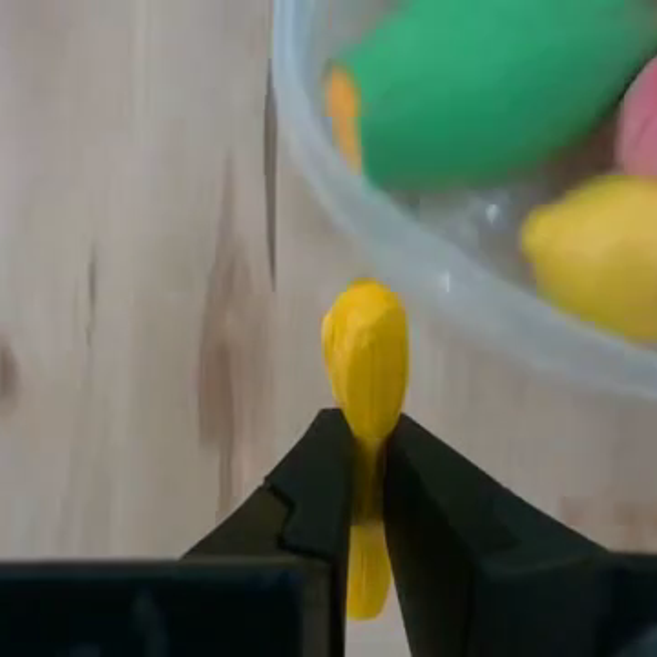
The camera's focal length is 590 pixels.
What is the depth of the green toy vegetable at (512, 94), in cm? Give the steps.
Physical span: about 8.0 cm
Edges: (327, 94), (619, 94)
Span in the image = 619 - 327 = 292 px
Distance from the camera = focal length * physical span / span in the image = 590 * 8.0 / 292 = 16.2 cm
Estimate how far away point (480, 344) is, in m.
0.19
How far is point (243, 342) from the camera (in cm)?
19.7
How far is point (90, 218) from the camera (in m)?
0.20
